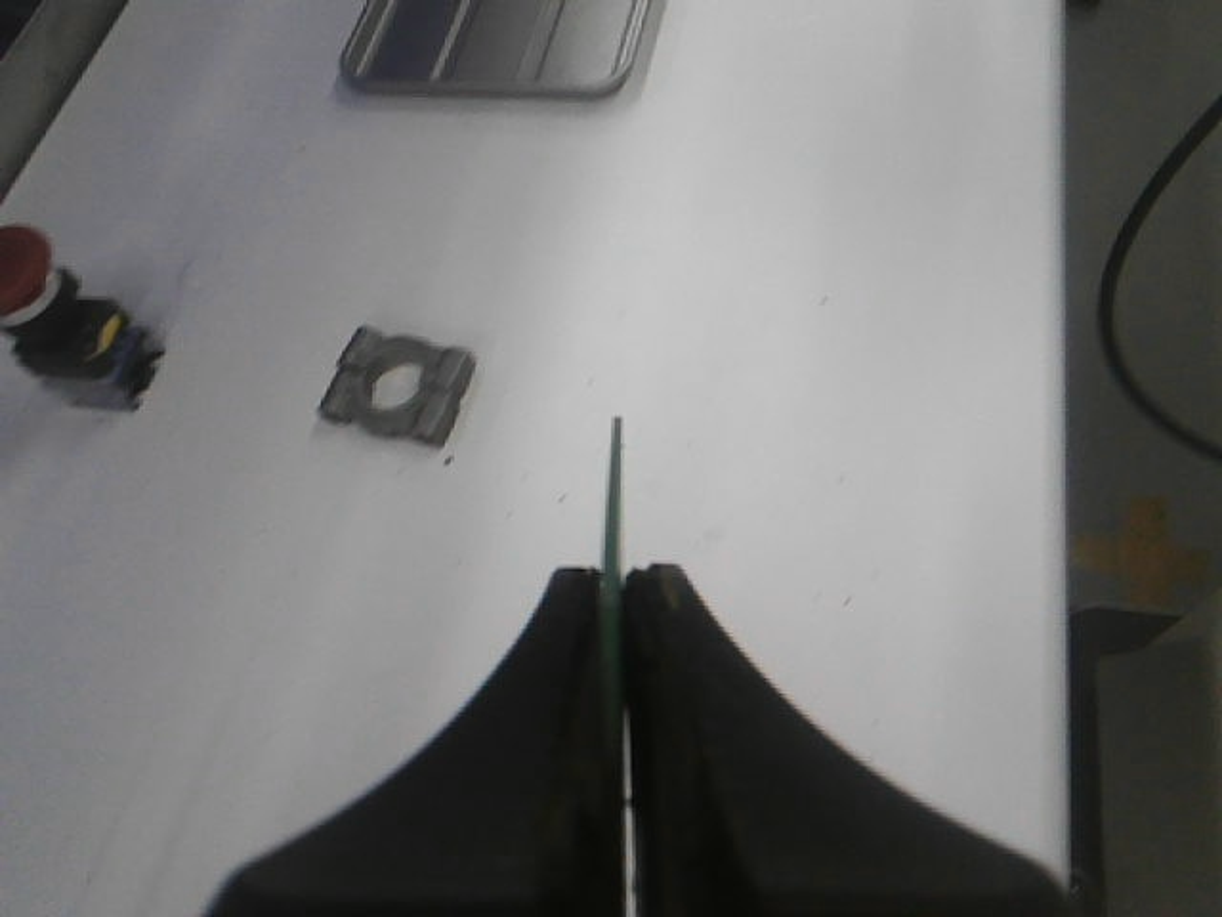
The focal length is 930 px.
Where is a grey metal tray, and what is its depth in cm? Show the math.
Position in the image: (569, 48)
Opposite edges: (346, 48), (638, 48)
Size in pixels = 638 - 346 = 292 px
Physical size ≈ 14.5 cm
Distance from the camera = focal length * physical size / size in pixels = 930 * 14.5 / 292 = 46.2 cm
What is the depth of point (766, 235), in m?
0.379
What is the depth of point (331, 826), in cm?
6.3
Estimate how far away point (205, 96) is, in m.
0.479
